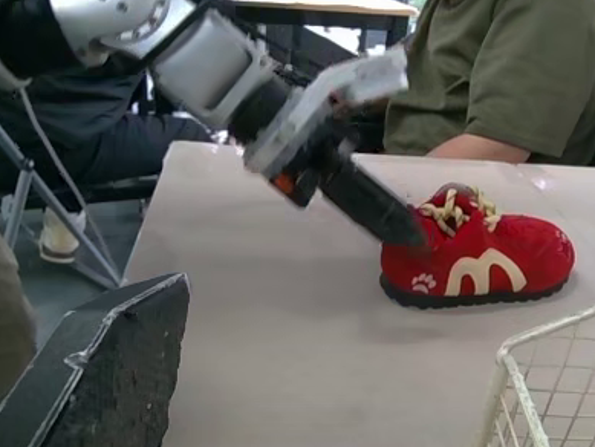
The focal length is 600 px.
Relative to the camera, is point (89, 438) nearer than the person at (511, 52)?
yep
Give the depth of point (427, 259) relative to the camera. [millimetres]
Approximately 388 mm.
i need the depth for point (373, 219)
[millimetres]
I'd say 378 mm.
